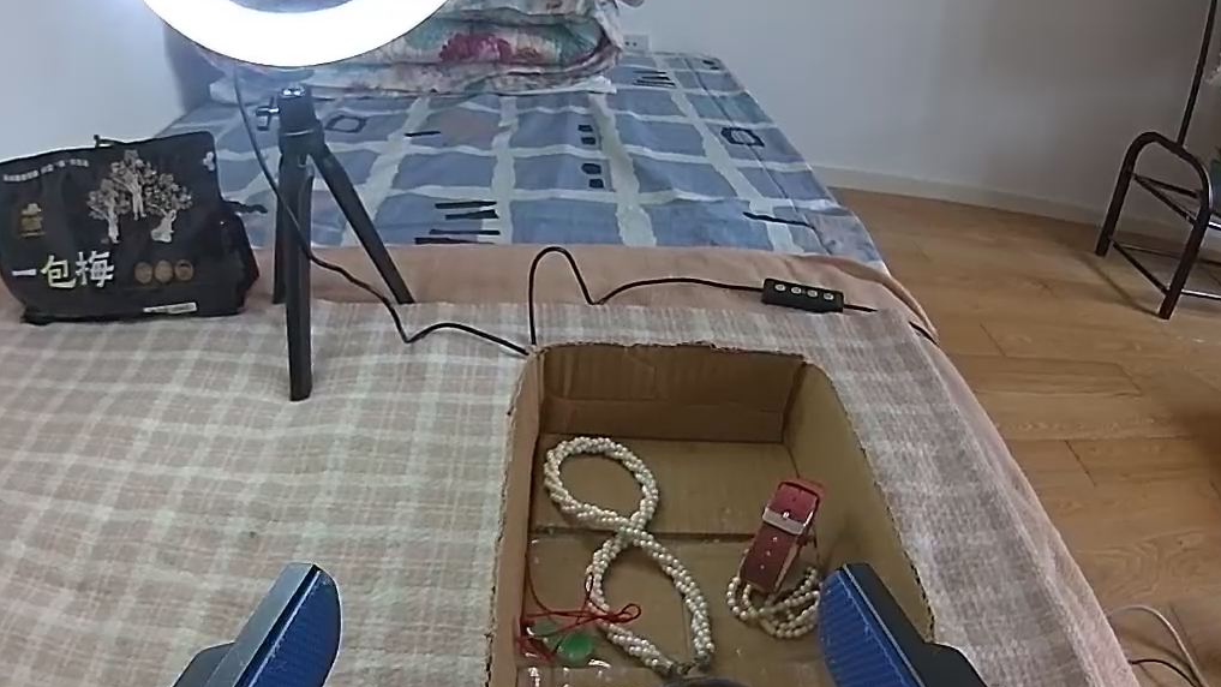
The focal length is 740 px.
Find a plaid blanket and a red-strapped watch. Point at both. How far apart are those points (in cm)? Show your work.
Plaid blanket: pixel (4, 539), depth ≈ 32.9 cm
Red-strapped watch: pixel (784, 533), depth ≈ 30.8 cm
Difference across the image ≈ 42.8 cm
Depth difference = 32.9 − 30.8 = 2.1 cm
Straight-line distance = √(difference across the image² + depth difference²) = √(42.8² + 2.1²) = 42.9 cm
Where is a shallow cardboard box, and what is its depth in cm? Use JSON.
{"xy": [717, 419], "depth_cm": 42.8}
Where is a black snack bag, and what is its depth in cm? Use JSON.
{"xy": [111, 230], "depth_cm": 48.7}
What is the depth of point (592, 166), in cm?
87.4
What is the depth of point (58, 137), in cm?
74.6
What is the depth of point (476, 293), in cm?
57.1
